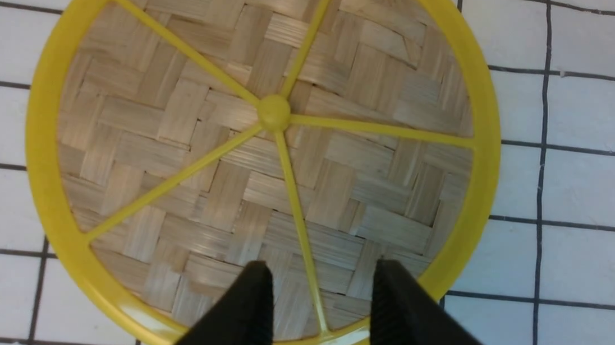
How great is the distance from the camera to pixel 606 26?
268 millimetres

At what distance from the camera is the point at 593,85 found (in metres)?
0.263

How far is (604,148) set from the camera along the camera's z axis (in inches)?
10.19

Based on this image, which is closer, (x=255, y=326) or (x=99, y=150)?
(x=255, y=326)

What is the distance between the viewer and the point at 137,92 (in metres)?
0.221

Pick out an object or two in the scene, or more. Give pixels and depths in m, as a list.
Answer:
- lid (274, 112): 0.202 m

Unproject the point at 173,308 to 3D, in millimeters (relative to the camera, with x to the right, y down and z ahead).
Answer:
(-56, 57, 215)

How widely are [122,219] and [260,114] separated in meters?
0.074

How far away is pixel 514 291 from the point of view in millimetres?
246

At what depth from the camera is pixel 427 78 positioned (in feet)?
0.767

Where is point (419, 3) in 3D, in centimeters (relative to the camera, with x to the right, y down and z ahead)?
(5.4, -8.2, 24.4)

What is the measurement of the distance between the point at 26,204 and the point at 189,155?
0.084 meters

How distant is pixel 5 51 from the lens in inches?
9.58

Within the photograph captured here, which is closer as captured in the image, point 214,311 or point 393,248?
point 214,311

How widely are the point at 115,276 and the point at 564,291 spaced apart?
8.27 inches

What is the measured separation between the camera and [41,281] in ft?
0.757

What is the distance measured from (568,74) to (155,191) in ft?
0.699

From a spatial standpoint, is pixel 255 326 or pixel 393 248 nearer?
pixel 255 326
